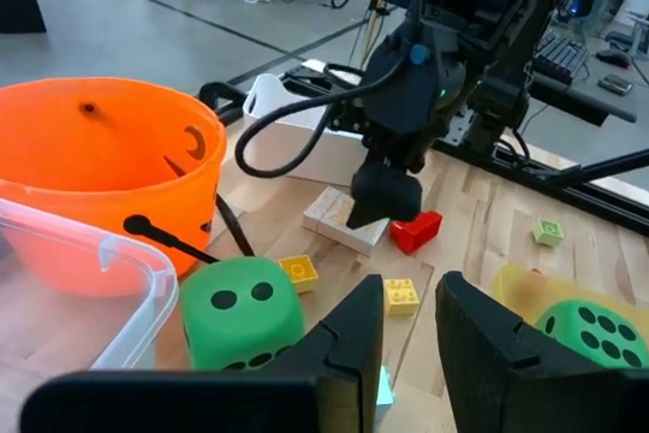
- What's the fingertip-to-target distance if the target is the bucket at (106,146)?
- approximately 39.0 centimeters
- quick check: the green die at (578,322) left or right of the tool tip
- right
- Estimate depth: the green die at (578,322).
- approximately 34.4 centimeters
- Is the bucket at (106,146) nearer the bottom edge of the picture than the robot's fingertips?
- no
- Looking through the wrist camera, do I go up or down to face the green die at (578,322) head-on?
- down
